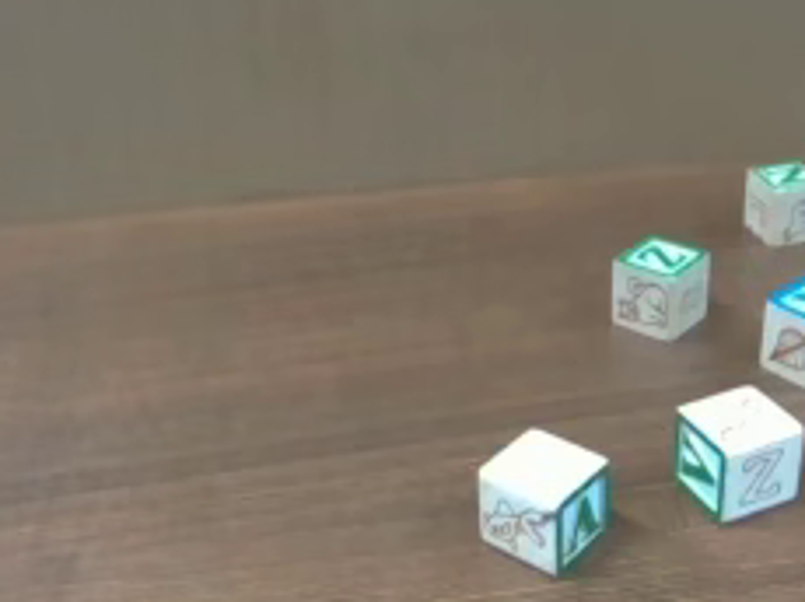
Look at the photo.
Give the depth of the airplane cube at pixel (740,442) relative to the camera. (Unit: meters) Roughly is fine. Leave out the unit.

0.36

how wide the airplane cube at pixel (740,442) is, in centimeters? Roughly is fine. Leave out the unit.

4

